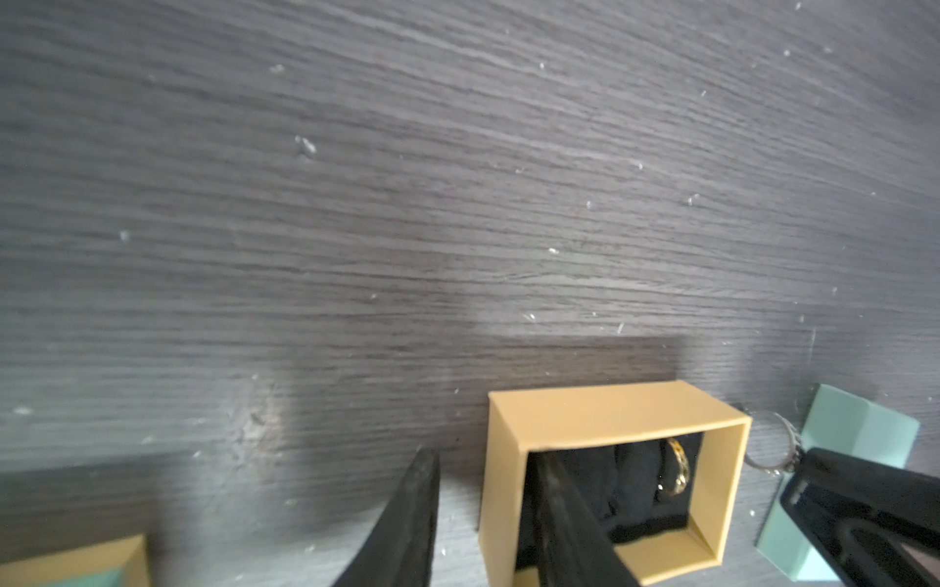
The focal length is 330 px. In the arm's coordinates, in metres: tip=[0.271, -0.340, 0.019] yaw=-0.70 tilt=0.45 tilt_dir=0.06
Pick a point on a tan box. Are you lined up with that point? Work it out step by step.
Tan box: pixel (610, 411)
Spot straight below the gripper: (479, 468)
Error right in the picture ≈ 0.034 m
Error up in the picture ≈ 0.017 m
Picture right, in the arm's axes = (cos(yaw), sin(yaw)) = (cos(-0.70), sin(-0.70)) = (0.765, -0.644)
Picture up, in the arm's axes = (-sin(yaw), cos(yaw)) = (0.644, 0.765)
Move = error right × picture right + error up × picture up = 0.034 × (0.765, -0.644) + 0.017 × (0.644, 0.765) = (0.037, -0.009) m
New position = tip + move = (0.271, -0.340) + (0.037, -0.009) = (0.308, -0.349) m
Length of the move = √(0.037² + (-0.009)²) = 0.038 m
Lined up (within 0.02 m)? 0.038 ≥ 0.02, so no
